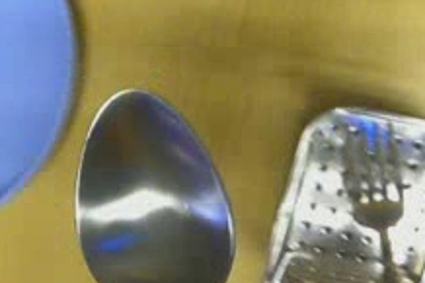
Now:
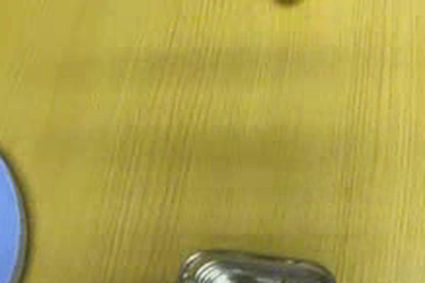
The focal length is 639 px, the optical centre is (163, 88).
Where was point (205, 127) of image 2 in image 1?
out of view
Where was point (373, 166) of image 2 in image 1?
out of view
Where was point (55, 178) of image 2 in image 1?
out of view
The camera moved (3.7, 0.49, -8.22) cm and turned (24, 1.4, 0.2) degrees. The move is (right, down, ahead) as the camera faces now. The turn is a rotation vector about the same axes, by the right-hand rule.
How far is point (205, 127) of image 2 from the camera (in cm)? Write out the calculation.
Match in image 1: out of view, so can't triangulate
Depth ≈ 42.4 cm
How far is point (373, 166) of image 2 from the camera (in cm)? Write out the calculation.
Match in image 1: out of view, so can't triangulate
Depth ≈ 37.4 cm
